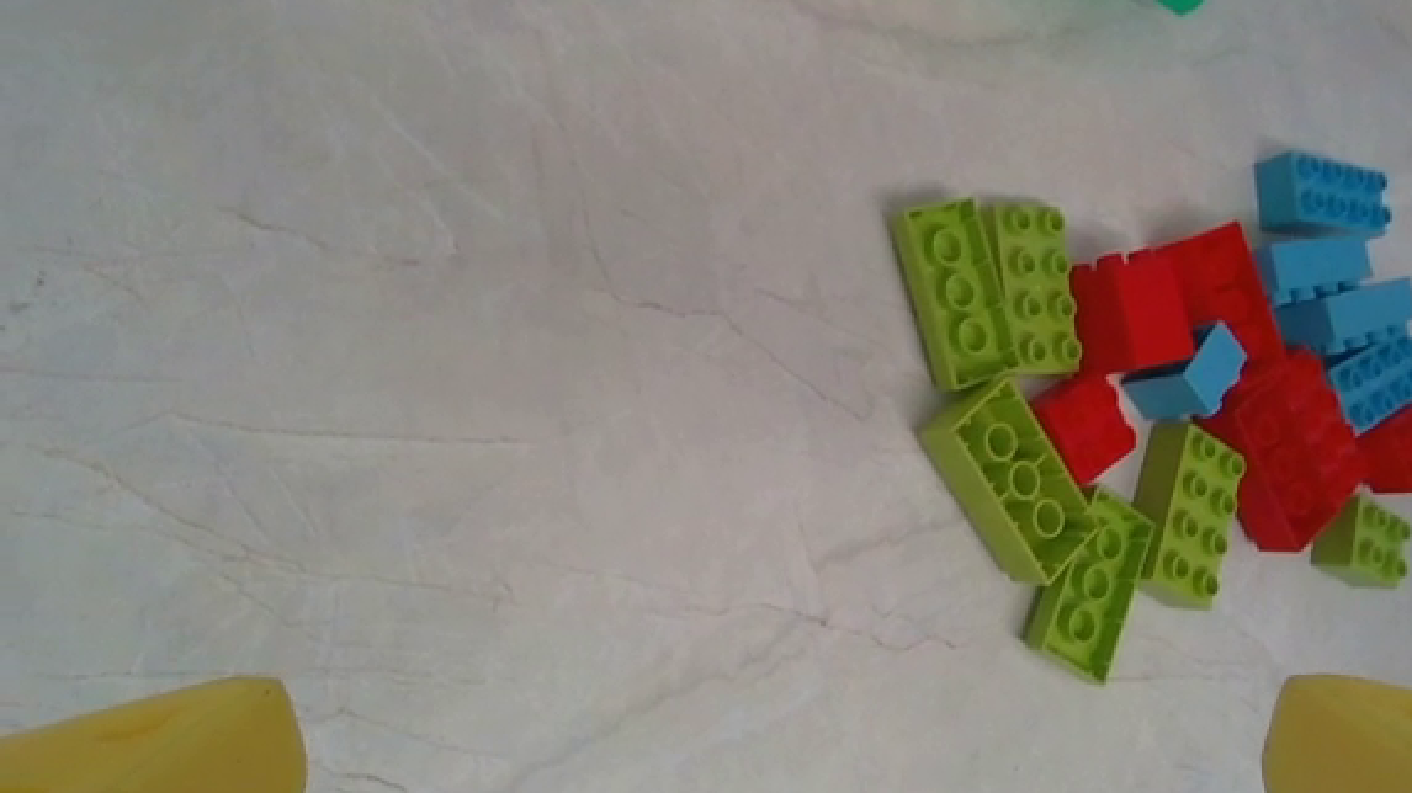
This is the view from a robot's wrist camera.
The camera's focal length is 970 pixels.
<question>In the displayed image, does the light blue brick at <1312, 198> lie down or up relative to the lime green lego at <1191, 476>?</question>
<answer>up</answer>
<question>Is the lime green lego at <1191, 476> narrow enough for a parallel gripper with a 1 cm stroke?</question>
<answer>nope</answer>
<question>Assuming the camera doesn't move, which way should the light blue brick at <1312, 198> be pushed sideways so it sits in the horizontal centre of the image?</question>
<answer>left</answer>
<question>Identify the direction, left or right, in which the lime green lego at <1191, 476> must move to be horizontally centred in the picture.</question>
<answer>left</answer>
